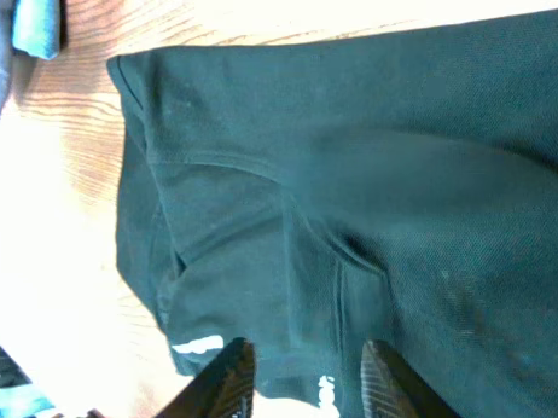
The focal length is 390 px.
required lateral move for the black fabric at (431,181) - right
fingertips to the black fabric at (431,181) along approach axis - 81 mm
